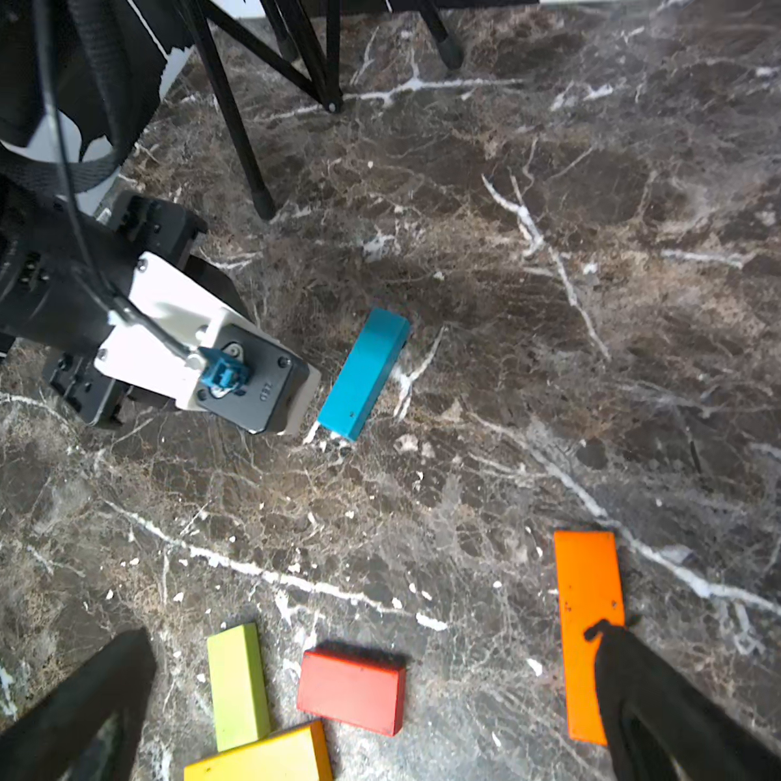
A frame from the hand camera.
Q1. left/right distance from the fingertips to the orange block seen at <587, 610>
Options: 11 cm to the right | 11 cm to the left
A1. 11 cm to the right

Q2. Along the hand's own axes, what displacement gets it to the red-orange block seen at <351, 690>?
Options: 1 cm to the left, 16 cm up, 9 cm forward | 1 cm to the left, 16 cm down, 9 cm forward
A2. 1 cm to the left, 16 cm down, 9 cm forward

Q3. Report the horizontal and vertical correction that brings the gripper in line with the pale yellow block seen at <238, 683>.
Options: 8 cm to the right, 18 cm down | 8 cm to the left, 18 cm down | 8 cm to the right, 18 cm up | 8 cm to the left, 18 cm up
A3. 8 cm to the left, 18 cm down

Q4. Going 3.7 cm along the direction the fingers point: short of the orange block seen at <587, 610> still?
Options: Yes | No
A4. Yes

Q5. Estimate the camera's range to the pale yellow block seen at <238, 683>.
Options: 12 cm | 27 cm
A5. 27 cm

